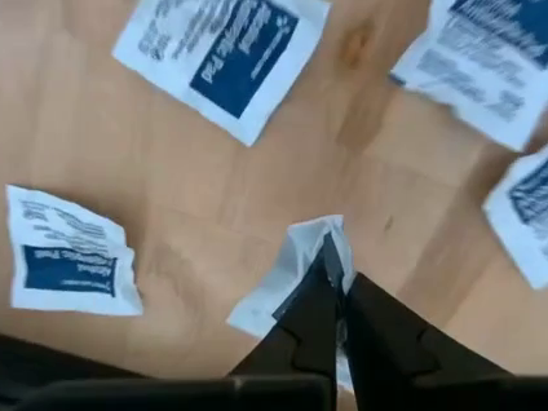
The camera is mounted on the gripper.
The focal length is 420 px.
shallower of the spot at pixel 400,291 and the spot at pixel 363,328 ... the spot at pixel 363,328
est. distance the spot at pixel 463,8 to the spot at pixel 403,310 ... 89 mm
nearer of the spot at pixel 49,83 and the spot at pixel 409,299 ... the spot at pixel 49,83
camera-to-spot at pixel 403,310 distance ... 80 mm
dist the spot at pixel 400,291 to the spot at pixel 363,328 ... 88 mm
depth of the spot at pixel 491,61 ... 119 mm
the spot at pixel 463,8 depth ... 116 mm
